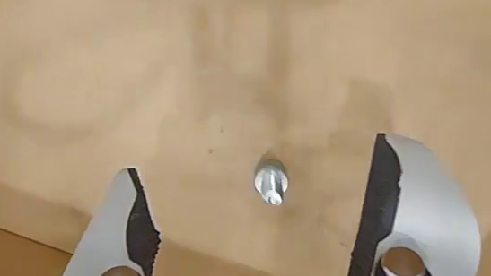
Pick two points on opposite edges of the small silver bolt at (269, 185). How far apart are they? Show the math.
Actual size ~ 1.6 cm
Edges: (265, 202), (276, 159)
Size in pixels = sqrt((276 - 265)**2 + (202 - 159)**2) = 44 px
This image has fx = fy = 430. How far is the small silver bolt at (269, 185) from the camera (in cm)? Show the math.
Distance = focal length * actual size / size in pixels = 430 * 1.6 / 44 = 15.6 cm
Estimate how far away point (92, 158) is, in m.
0.17
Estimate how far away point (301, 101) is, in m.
0.15
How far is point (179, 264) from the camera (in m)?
0.19
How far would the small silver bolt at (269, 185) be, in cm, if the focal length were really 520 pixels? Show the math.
Distance = focal length * actual size / size in pixels = 520 * 1.6 / 44 = 18.9 cm
